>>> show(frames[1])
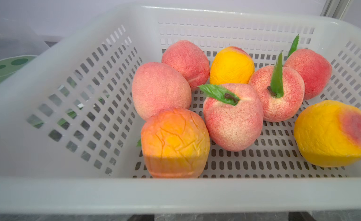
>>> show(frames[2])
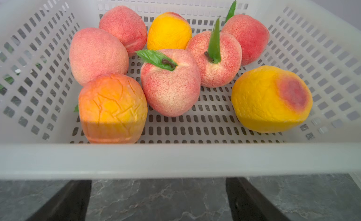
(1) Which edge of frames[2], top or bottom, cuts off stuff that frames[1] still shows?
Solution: Top
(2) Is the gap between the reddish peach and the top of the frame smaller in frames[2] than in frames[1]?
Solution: Yes
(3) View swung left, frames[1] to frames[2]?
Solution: No
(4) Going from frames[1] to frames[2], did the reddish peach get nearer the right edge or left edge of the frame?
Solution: Left edge
